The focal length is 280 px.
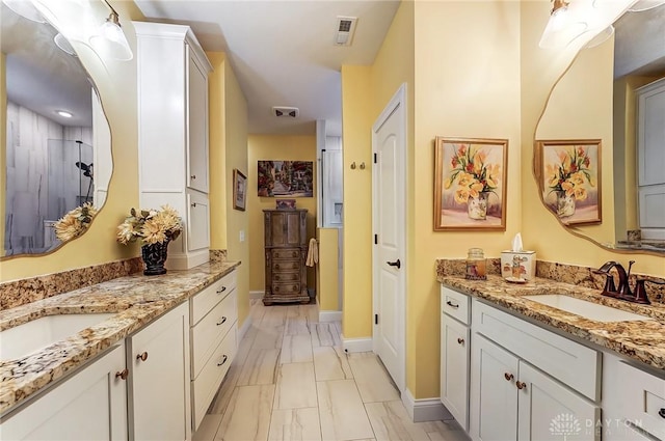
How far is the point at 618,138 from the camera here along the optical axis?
1.23 m

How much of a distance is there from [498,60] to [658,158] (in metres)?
1.03

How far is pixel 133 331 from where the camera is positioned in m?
0.95

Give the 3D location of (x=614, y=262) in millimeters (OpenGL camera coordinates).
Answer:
(1193, -176, -1170)

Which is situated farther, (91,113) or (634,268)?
(91,113)

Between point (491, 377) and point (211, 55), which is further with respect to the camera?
point (211, 55)

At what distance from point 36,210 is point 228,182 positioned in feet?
5.04

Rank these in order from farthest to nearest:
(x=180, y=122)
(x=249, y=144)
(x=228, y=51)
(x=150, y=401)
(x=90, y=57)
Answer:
(x=249, y=144) → (x=228, y=51) → (x=180, y=122) → (x=90, y=57) → (x=150, y=401)

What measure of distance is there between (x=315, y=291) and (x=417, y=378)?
118 inches

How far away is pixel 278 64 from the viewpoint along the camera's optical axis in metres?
2.66

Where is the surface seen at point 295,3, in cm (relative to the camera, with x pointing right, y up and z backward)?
(-25, 150, -191)

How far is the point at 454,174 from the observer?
169cm

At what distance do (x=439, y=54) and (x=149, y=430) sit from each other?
92.6 inches

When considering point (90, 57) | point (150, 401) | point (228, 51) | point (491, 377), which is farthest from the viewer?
point (228, 51)

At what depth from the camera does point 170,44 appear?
76.9 inches

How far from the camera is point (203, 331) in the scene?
1.56 meters

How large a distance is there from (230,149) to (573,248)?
2.69 m

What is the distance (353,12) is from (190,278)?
83.9 inches

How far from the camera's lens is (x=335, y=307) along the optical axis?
358cm

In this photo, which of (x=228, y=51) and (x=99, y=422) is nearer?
(x=99, y=422)

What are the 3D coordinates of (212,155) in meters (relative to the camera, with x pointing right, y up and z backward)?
(-1.08, 0.59, -2.48)

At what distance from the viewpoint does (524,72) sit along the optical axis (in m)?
1.72

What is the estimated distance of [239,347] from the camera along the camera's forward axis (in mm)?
2812
